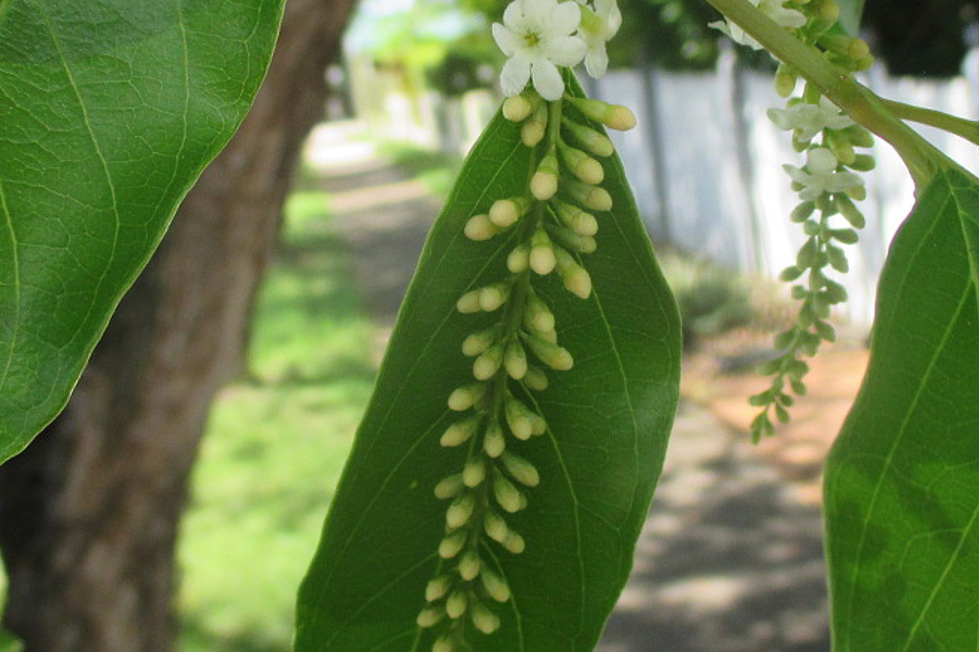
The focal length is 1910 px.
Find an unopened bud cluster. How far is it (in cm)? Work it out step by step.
Pixel: (823, 240)
Edges: (772, 430), (833, 105)
Apparent size = √((833 − 772)² + (430 − 105)²) = 331 px
Physical size ≈ 5.2 cm
Distance = focal length × physical size / apparent size = 1910 × 5.2 / 331 = 30.0 cm
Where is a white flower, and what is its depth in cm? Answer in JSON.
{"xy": [539, 42], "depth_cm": 25.2}
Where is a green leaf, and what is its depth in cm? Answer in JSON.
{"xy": [406, 519], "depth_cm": 27.0}
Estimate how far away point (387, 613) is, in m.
0.28
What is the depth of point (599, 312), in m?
0.27
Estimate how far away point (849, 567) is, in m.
0.24
